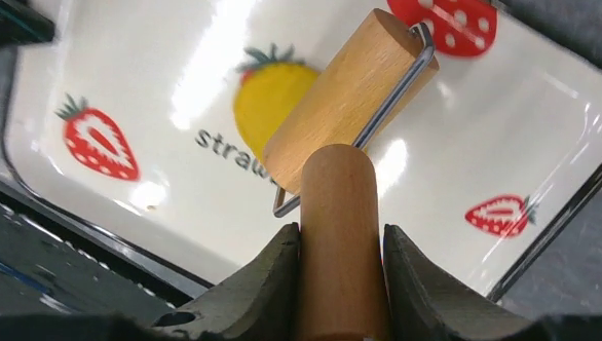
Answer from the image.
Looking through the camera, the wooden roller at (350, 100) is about 7 in away.
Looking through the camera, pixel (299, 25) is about 10 in away.
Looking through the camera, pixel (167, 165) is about 13 in away.
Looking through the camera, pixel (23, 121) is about 13 in away.
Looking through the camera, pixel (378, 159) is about 11 in away.
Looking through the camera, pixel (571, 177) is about 10 in away.
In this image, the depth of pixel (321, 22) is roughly 10 in.
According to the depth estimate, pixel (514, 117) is 10 in from the camera.
